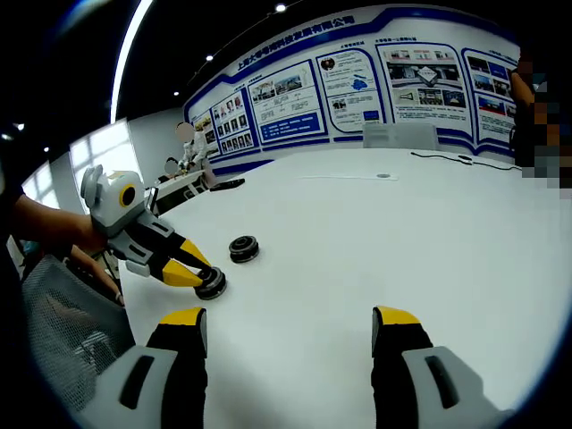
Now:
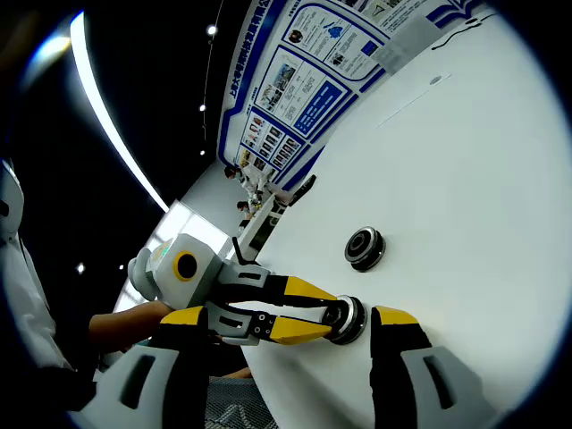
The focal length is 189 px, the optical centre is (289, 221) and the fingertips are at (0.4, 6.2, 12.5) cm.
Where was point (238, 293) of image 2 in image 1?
[147, 234]
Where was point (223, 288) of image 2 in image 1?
[138, 226]
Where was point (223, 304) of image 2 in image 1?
[134, 237]
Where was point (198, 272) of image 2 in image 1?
[131, 205]
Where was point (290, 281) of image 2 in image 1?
[186, 242]
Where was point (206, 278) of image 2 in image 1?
[131, 213]
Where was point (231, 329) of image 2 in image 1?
[135, 255]
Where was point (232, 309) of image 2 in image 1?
[140, 243]
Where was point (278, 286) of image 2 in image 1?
[177, 241]
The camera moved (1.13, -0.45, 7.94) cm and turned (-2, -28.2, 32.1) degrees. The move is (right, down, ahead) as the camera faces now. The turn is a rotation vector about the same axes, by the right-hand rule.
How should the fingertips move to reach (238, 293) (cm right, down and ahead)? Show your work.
Same point in image 1: (147, 234)
Lens distortion: too large to triangulate
Depth ≈ 18.1 cm
Right of the camera ≈ -5.3 cm
Down from the camera ≈ 7.5 cm
From the fingertips = (right, down, depth) - fingertips = (-5.3, 7.5, 18.1) - (0.4, 6.2, 12.5) = (-5.7, 1.3, 5.6) cm
Between the fingers? no
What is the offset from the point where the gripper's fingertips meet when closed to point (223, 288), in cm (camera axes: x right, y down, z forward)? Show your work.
Same point in image 1: (138, 226)
Lens distortion: too large to triangulate
Depth ≈ 18.0 cm
Right of the camera ≈ -6.8 cm
Down from the camera ≈ 6.9 cm
From the fingertips = (right, down, depth) - fingertips = (-6.8, 6.9, 18.0) - (0.4, 6.2, 12.5) = (-7.2, 0.7, 5.5) cm
Between the fingers? no
